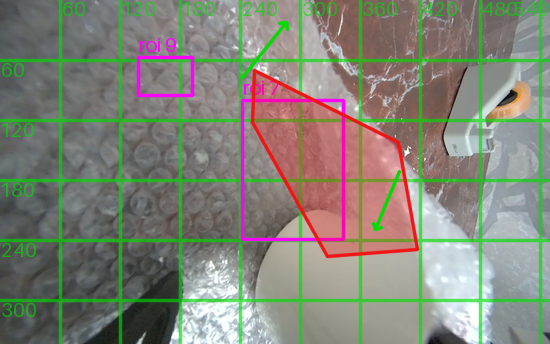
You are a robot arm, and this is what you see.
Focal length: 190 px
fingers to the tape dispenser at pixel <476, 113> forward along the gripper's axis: 18.7 cm.
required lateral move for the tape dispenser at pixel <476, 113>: Right.
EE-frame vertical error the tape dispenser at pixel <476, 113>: Up 3.9 cm.
